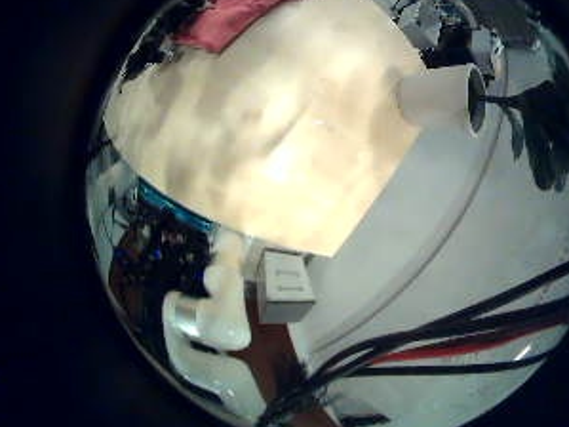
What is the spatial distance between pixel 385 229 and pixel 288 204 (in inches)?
28.13

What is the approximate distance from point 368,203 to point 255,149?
1.199 ft

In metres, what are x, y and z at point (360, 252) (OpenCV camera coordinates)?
(0.501, 0.291, 0.889)

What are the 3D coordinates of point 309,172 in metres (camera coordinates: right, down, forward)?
(0.057, -0.100, 0.342)

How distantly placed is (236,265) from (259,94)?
0.372 metres

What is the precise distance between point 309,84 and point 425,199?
81.5 cm

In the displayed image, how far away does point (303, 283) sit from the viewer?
117.2 centimetres

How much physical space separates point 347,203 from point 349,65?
37.8 centimetres

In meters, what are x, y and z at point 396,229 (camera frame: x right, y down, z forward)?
(0.640, 0.124, 0.668)

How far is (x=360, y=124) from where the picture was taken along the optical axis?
27.6 centimetres

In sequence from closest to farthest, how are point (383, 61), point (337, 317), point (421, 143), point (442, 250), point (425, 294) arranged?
point (383, 61), point (442, 250), point (425, 294), point (421, 143), point (337, 317)

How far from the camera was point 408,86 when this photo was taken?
0.171 meters

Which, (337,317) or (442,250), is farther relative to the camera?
(337,317)

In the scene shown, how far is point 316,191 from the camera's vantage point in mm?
372

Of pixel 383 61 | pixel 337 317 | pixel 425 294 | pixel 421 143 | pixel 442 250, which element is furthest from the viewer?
pixel 337 317

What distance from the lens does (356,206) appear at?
1.343 feet

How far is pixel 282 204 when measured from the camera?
38.6cm

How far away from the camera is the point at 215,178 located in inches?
13.33

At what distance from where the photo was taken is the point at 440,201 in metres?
0.436

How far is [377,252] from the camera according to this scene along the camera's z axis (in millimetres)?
760

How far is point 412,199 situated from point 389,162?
1.659ft

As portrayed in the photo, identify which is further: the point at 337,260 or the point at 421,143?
the point at 337,260
